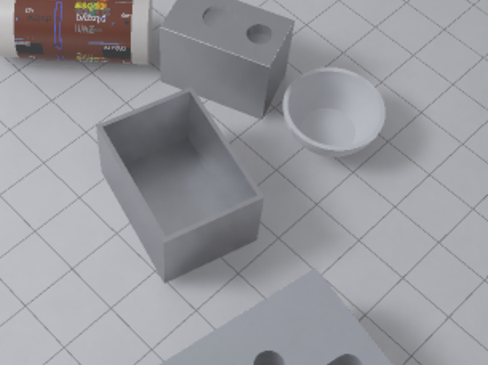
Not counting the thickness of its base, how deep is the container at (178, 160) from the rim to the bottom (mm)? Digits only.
70
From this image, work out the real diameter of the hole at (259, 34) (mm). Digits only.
24
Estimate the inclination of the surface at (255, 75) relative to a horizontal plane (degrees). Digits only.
90
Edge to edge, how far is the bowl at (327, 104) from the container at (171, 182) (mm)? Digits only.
70
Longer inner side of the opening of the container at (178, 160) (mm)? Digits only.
117
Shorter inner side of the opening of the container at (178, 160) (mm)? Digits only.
83
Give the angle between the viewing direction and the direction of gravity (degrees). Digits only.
32
